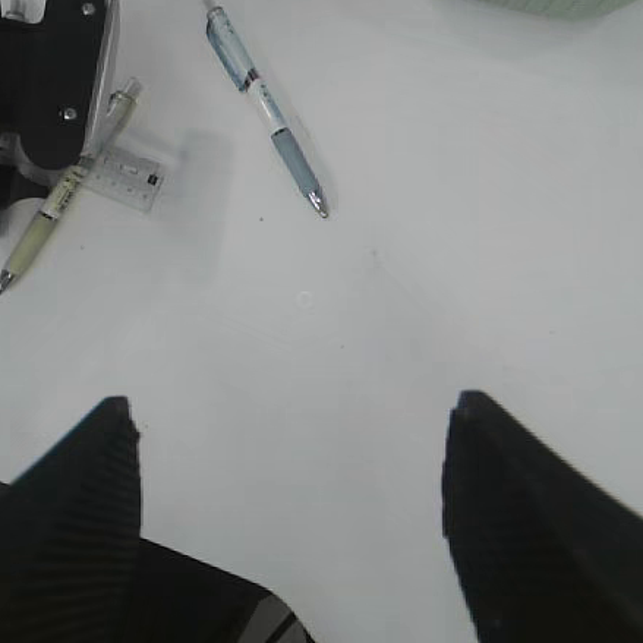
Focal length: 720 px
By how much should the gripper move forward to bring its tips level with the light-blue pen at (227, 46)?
337 mm
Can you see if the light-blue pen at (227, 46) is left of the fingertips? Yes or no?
Yes
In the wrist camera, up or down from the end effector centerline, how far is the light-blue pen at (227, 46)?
15 mm up
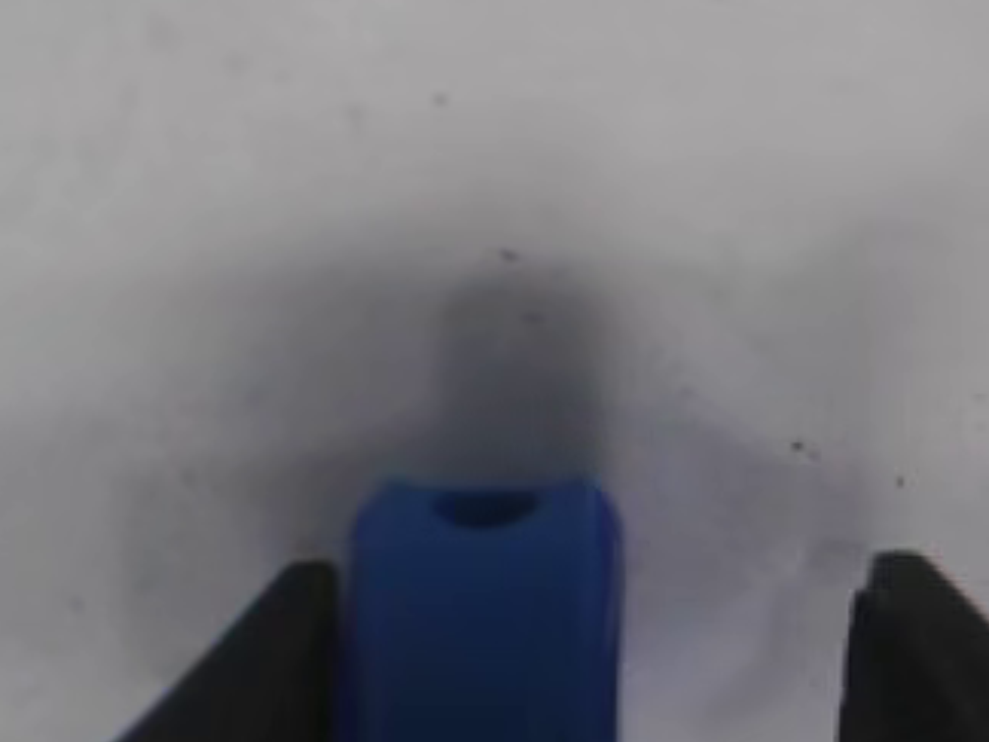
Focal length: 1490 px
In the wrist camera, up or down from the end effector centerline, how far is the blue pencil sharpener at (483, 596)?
12 mm up
